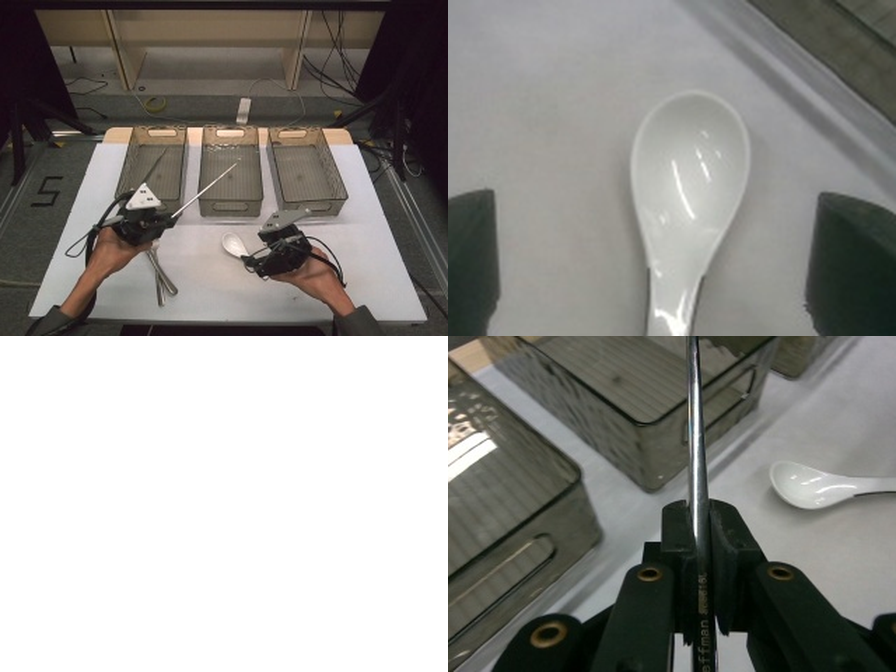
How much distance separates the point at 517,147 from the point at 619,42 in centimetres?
6.8

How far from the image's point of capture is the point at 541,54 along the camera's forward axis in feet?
0.767

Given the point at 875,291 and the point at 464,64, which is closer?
the point at 875,291

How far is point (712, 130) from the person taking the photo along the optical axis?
197 millimetres

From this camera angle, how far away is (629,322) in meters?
0.179

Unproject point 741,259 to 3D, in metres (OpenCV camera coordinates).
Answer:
(0.024, 0.033, 0.193)

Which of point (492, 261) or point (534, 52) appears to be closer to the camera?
point (492, 261)

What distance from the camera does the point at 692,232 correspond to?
0.185 meters

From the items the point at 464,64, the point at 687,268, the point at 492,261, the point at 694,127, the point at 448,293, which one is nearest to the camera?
the point at 448,293

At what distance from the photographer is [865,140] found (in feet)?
0.724

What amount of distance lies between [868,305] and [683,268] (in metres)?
0.096

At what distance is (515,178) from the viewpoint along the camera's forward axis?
7.99 inches

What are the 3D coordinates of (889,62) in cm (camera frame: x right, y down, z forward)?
(7.8, -3.8, 20.5)

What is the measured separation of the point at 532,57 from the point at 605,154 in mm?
61

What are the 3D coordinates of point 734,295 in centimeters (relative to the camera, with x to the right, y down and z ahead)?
(2.1, 4.5, 18.6)

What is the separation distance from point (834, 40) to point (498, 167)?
0.469 feet

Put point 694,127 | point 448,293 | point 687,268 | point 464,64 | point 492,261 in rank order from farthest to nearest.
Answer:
point 464,64 → point 694,127 → point 687,268 → point 492,261 → point 448,293

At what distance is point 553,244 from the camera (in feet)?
0.627

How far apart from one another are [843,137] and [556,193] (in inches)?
4.56

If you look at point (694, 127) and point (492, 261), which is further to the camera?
point (694, 127)

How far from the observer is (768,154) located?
0.215m

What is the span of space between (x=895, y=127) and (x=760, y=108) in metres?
0.052

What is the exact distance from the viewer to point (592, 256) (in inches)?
7.47
